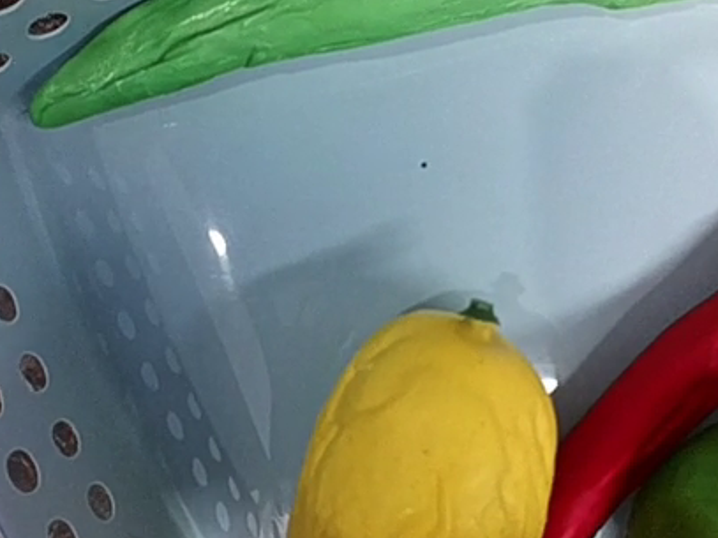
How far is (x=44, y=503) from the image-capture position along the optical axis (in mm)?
93

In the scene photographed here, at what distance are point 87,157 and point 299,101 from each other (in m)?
0.047

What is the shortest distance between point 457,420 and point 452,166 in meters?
0.055

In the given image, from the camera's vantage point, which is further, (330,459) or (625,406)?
(625,406)

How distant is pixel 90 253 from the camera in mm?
122

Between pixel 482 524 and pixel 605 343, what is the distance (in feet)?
0.186

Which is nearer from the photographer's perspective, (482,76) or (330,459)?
(330,459)

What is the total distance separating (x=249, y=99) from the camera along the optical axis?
0.119m

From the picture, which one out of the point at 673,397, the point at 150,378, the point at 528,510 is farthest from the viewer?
the point at 150,378

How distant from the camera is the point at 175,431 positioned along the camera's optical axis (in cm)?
12.7

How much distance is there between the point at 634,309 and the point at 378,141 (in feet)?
0.210

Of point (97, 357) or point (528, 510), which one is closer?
point (528, 510)

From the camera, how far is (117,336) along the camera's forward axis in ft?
0.408

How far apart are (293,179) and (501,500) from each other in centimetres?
7.3

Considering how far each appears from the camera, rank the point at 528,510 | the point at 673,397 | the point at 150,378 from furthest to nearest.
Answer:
the point at 150,378, the point at 673,397, the point at 528,510

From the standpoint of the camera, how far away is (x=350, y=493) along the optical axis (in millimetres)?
84

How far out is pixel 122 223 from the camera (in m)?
0.123

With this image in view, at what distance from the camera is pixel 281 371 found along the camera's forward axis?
0.125 m

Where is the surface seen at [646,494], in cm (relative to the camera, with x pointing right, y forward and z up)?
(5.7, 10.5, -4.5)

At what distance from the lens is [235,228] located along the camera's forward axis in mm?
122

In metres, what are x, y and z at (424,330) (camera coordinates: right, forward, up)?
(0.010, 0.094, -0.010)

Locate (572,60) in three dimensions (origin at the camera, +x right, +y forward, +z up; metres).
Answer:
(0.044, 0.114, 0.043)

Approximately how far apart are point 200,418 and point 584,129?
102mm
